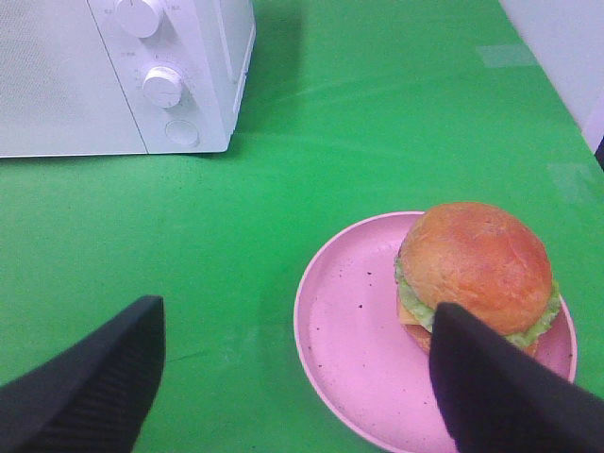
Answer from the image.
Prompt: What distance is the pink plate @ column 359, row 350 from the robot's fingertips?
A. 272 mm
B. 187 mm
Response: A.

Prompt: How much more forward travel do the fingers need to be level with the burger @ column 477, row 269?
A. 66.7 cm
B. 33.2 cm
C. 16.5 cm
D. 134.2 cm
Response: C.

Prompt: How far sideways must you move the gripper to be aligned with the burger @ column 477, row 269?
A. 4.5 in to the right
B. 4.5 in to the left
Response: A.

